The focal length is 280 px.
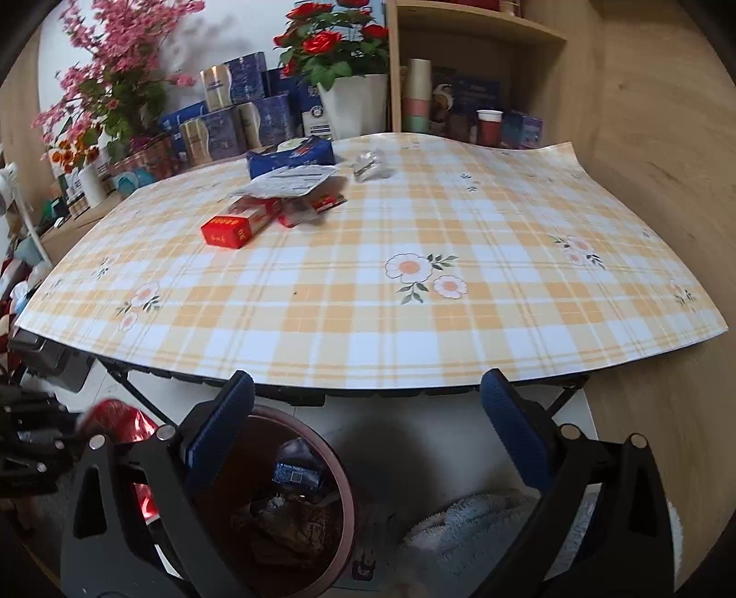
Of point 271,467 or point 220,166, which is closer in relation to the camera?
point 271,467

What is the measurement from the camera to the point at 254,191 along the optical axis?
288 millimetres

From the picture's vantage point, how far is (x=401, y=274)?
22.8cm

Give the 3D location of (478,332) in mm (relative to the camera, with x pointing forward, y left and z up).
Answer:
(181, -74, -25)

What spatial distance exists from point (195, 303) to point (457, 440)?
59.6cm

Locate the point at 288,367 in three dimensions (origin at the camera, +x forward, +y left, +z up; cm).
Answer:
(16.8, 5.0, -4.5)

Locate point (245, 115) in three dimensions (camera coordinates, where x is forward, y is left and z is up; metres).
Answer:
(0.700, 0.385, 0.564)

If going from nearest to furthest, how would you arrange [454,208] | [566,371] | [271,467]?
[566,371] < [454,208] < [271,467]

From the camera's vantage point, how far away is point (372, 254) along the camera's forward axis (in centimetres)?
25.1

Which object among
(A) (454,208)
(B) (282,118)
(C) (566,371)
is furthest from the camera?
(B) (282,118)

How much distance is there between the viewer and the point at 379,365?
16.7cm

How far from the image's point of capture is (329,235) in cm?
27.8

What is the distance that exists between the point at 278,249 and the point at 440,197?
208mm

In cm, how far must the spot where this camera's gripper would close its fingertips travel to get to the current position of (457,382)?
5.9

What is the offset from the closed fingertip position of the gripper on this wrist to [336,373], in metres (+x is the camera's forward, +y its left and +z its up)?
(0.035, 0.020, -0.010)

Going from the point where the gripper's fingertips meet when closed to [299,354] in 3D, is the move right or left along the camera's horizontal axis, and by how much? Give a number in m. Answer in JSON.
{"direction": "left", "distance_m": 0.046}

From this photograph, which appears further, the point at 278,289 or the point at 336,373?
the point at 278,289

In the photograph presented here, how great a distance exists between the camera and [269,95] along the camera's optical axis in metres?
0.678

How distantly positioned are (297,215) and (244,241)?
0.065m

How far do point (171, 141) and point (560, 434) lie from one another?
3.665 ft

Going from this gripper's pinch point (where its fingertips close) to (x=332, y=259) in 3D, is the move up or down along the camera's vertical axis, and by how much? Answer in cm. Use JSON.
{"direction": "up", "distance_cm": 6.8}

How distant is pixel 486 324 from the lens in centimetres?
18.5

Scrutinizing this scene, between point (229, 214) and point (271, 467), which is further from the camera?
point (271, 467)

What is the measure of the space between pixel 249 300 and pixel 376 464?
0.500 m

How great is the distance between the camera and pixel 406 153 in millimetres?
494

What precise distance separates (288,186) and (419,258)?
184 mm

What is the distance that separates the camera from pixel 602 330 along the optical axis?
16.9cm
